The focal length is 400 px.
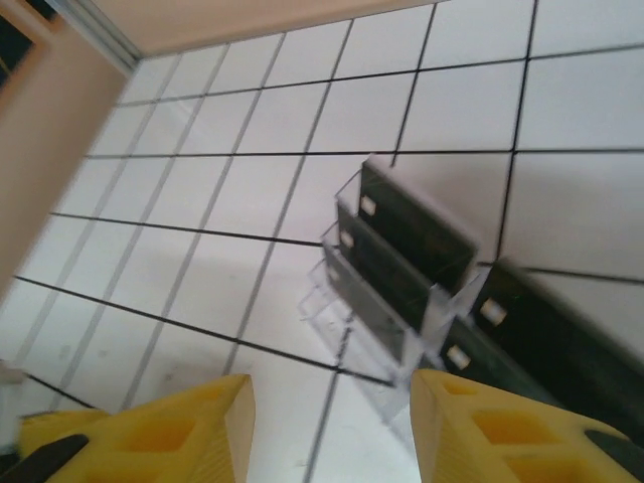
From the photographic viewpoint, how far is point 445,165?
341 mm

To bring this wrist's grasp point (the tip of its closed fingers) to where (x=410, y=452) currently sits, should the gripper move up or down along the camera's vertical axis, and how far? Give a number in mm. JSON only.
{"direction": "down", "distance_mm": 102}

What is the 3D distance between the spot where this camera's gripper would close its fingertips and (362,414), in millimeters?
210

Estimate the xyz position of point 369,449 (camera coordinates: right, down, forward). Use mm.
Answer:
(33, 140, 271)

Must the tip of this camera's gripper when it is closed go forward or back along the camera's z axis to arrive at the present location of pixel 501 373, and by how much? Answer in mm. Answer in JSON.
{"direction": "forward", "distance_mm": 89}

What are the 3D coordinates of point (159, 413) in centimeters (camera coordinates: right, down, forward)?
(-2.9, 3.0, 7.1)

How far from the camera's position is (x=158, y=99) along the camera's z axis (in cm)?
59.7

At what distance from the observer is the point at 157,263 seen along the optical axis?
1.443ft

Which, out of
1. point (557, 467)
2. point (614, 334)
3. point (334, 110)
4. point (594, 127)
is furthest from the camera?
point (334, 110)

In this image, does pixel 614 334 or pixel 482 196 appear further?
pixel 482 196

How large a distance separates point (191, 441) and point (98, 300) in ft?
1.521

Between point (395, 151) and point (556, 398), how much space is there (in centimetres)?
25.5

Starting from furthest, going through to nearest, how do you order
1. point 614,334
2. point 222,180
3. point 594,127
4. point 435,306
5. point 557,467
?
point 222,180
point 594,127
point 614,334
point 435,306
point 557,467

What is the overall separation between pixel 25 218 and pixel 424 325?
0.639 m

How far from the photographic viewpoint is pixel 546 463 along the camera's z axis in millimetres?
57

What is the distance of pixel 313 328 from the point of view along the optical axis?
0.327 metres

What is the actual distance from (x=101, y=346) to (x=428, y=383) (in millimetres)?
436

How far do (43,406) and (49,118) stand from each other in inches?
17.69

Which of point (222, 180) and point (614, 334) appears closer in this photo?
point (614, 334)

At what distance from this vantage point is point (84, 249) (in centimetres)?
51.2

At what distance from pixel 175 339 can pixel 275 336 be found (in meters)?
0.112

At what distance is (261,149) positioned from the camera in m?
0.449

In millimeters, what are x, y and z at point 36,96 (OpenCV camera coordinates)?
(-444, -233, 614)

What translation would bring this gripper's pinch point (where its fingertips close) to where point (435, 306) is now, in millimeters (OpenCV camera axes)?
(57, -3, 113)

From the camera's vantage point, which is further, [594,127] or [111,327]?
[111,327]

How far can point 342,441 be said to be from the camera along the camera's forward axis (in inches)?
11.03

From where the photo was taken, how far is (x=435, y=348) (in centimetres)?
21.8
